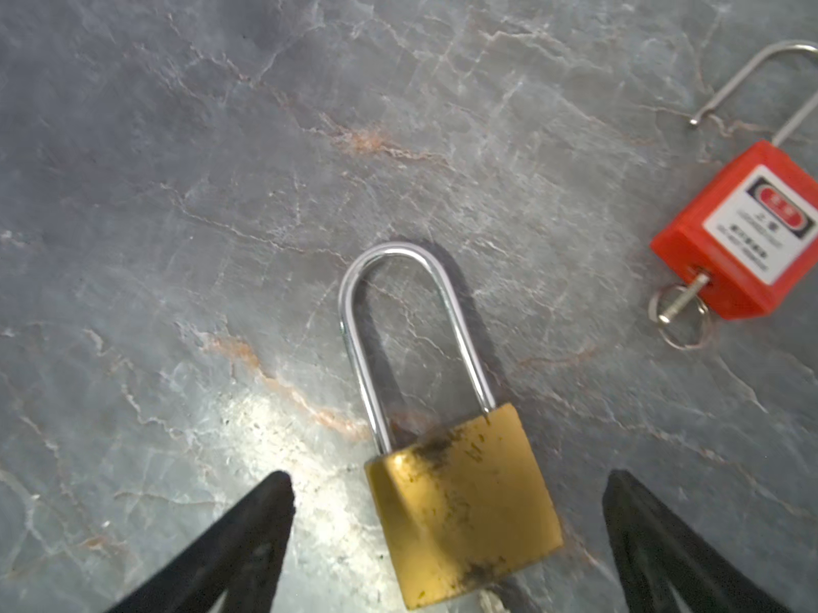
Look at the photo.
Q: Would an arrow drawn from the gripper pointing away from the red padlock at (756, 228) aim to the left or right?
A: Left
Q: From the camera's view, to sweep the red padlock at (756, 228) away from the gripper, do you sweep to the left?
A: No
